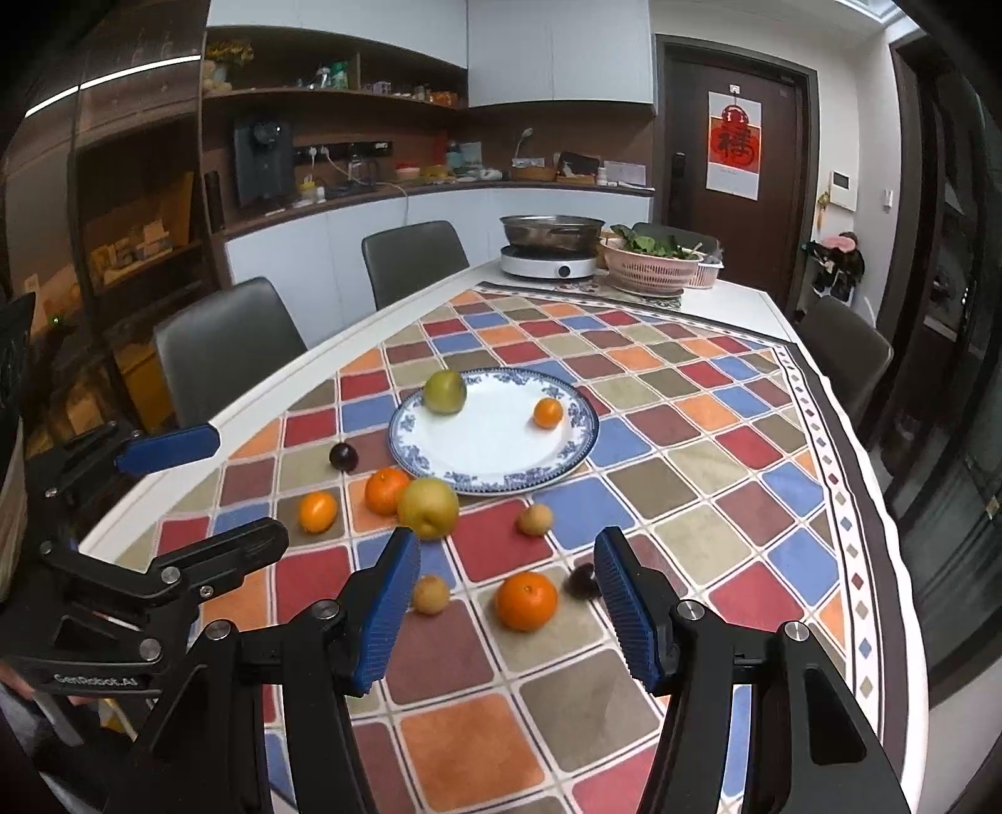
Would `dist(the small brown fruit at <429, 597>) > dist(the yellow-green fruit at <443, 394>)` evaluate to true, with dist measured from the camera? no
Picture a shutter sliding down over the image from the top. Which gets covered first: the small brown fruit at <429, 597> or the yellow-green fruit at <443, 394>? the yellow-green fruit
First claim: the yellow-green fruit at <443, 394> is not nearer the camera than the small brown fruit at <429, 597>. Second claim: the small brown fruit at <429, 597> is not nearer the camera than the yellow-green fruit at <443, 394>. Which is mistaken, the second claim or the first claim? the second claim
